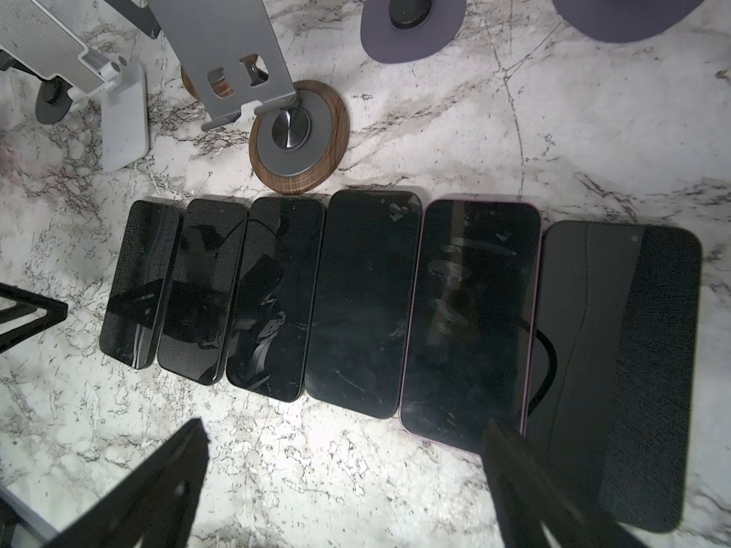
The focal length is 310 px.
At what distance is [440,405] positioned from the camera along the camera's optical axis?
0.651 feet

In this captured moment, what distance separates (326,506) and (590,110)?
0.991 feet

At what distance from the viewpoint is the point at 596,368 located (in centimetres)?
18.1

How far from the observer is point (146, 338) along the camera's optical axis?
274 mm

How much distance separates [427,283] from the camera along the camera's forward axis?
207 mm

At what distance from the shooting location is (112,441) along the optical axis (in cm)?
28.1

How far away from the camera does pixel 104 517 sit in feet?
0.190

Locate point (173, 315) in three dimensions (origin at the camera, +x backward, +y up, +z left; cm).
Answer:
(-26.8, -3.5, 17.5)

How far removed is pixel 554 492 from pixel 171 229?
317 millimetres

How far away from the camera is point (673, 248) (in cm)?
17.7

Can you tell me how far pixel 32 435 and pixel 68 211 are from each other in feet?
0.774

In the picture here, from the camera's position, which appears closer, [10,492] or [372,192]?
[372,192]

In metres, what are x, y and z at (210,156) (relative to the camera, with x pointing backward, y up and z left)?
(-0.284, 0.107, 0.151)

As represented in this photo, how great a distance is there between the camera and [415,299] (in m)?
0.208

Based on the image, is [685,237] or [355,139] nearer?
[685,237]

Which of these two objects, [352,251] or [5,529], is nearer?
[352,251]

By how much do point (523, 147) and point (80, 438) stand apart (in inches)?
18.21
